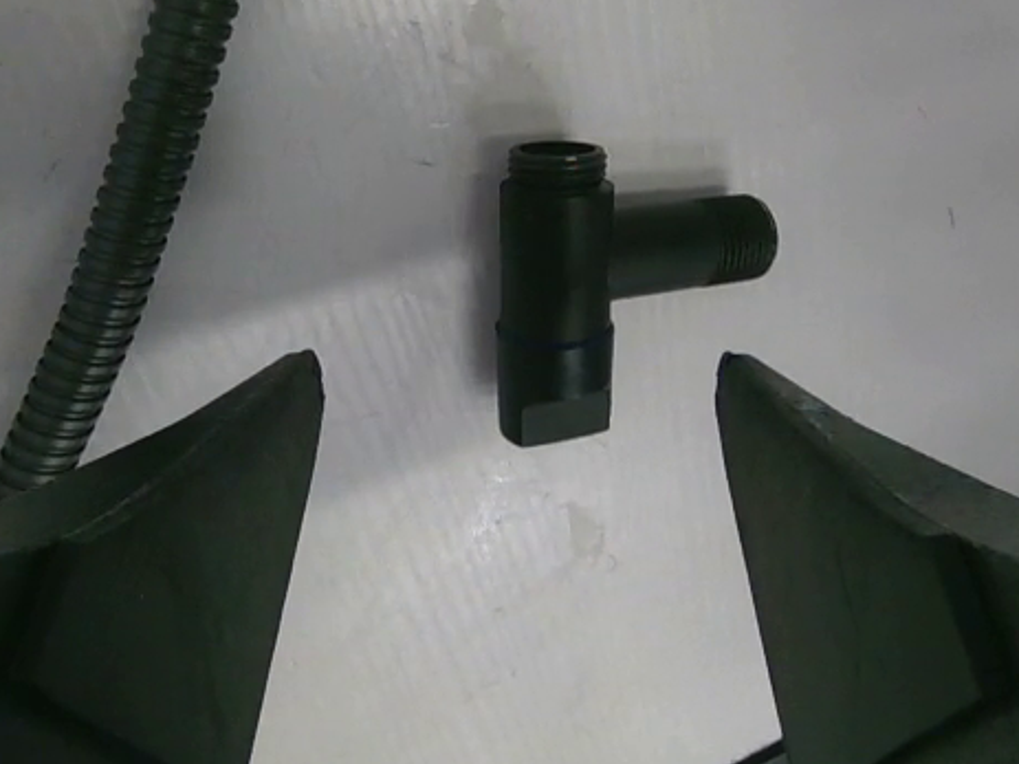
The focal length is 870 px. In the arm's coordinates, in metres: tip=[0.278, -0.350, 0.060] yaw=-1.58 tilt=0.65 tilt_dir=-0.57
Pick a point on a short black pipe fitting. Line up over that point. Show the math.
Short black pipe fitting: at (577, 254)
Going straight down, the gripper lands at: (445, 290)
Offset right in the image ≈ 0.023 m
Offset up in the image ≈ 0.011 m
Image right, in the arm's axes = (cos(yaw), sin(yaw)) = (cos(-1.58), sin(-1.58)) = (-0.009, -1.000)
Image up, in the arm's axes = (-sin(yaw), cos(yaw)) = (1.000, -0.009)
Move = offset right × image right + offset up × image up = 0.023 × (-0.009, -1.000) + 0.011 × (1.000, -0.009) = (0.011, -0.023) m
New position = tip + move = (0.278, -0.350) + (0.011, -0.023) = (0.289, -0.373) m
Distance to move = √(0.011² + (-0.023)²) = 0.025 m
Already lined up (within 0.02 m)? 0.025 ≥ 0.02, so no
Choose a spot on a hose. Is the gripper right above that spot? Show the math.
Hose: at (172, 38)
Going straight down, the gripper lands at: (445, 290)
Offset right in the image ≈ -0.049 m
Offset up in the image ≈ 0.055 m
Image right, in the arm's axes = (cos(yaw), sin(yaw)) = (cos(-1.58), sin(-1.58)) = (-0.009, -1.000)
Image up, in the arm's axes = (-sin(yaw), cos(yaw)) = (1.000, -0.009)
Move = offset right × image right + offset up × image up = -0.049 × (-0.009, -1.000) + 0.055 × (1.000, -0.009) = (0.055, 0.049) m
New position = tip + move = (0.278, -0.350) + (0.055, 0.049) = (0.333, -0.301) m
Distance to move = √(0.055² + 0.049²) = 0.074 m
Lined up (within 0.02 m)? 0.074 ≥ 0.02, so no
